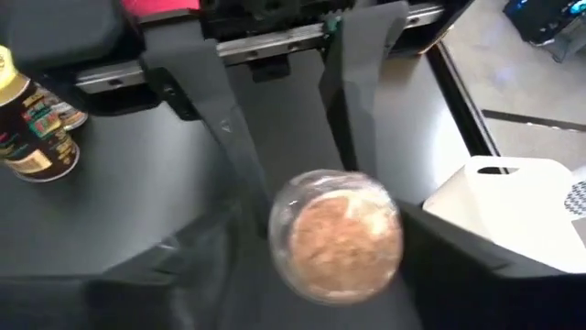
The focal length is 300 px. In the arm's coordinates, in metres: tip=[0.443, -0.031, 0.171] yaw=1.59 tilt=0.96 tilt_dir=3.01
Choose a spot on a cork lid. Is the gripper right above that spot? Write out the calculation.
Cork lid: pixel (338, 233)
Spot straight below the gripper: (320, 213)
Error right in the picture ≈ -0.003 m
Error up in the picture ≈ -0.016 m
Picture right, in the arm's axes = (cos(yaw), sin(yaw)) = (cos(1.59), sin(1.59)) = (-0.019, 1.000)
Picture up, in the arm's axes = (-sin(yaw), cos(yaw)) = (-1.000, -0.019)
Move = error right * picture right + error up * picture up = -0.003 * (-0.019, 1.000) + (-0.016) * (-1.000, -0.019) = (0.016, -0.003) m
Goal = tip + move = (0.443, -0.031) + (0.016, -0.003) = (0.459, -0.034) m
Distance to move = sqrt(0.016^2 + (-0.003)^2) = 0.016 m
Lined up (within 0.02 m)? 0.016 < 0.02, so yes
